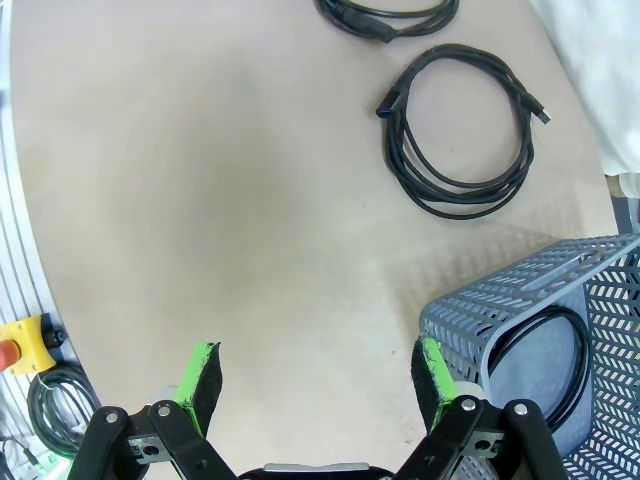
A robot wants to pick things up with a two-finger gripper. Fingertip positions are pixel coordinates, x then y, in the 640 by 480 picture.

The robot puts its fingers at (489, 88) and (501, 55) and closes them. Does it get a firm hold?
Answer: Yes

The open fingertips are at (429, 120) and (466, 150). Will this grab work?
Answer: No

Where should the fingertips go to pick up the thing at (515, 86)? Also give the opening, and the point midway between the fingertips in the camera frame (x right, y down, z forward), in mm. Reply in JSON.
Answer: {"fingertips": [[489, 165], [512, 209]], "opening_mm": 48, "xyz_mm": [170, -56, 307]}

